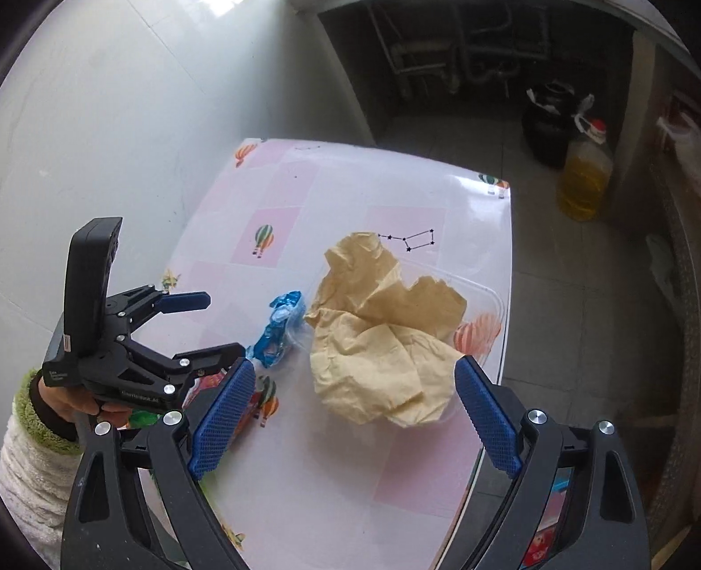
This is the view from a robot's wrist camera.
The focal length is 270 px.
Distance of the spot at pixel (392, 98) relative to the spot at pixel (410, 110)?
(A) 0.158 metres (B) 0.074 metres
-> A
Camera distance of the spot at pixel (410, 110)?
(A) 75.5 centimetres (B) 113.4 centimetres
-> B
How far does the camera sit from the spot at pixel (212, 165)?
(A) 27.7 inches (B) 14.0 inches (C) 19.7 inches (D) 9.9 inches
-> C
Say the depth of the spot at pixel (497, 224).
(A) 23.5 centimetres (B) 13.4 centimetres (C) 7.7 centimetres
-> A
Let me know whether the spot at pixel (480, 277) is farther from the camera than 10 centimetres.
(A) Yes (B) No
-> A
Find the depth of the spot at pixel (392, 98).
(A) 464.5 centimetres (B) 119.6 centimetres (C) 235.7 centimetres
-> B
